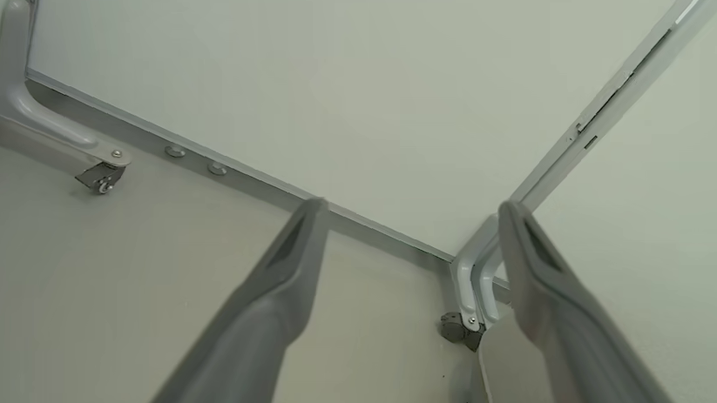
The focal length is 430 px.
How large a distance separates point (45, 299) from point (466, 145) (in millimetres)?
725

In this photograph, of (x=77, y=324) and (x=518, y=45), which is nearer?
(x=77, y=324)

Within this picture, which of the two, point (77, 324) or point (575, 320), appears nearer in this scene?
point (575, 320)

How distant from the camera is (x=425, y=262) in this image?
1.078 meters

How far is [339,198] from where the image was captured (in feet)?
3.024

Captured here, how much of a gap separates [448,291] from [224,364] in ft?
3.315

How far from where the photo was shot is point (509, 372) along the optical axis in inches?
25.31

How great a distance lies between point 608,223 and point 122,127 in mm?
1078

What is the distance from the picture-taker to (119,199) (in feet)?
2.521

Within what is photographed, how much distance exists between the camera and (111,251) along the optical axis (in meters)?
0.689

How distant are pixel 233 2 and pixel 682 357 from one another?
0.874 metres

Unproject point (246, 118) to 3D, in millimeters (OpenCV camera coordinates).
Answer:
(-210, -157, 825)

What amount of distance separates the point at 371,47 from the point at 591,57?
1.345 ft

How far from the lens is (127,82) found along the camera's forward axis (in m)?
0.787

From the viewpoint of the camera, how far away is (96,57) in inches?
30.03

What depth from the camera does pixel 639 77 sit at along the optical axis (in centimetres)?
76.5

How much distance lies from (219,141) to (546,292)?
84.2cm

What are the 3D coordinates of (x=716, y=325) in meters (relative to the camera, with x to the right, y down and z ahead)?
(1.052, 0.370, 1.144)

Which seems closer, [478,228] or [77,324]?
[77,324]

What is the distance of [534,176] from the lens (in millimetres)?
890

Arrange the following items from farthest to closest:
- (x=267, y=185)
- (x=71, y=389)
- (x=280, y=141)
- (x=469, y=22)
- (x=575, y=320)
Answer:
(x=267, y=185) > (x=280, y=141) > (x=469, y=22) > (x=71, y=389) > (x=575, y=320)

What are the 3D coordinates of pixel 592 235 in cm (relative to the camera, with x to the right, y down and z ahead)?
(55.9, 8.2, 96.9)

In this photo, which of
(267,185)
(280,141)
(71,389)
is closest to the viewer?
(71,389)
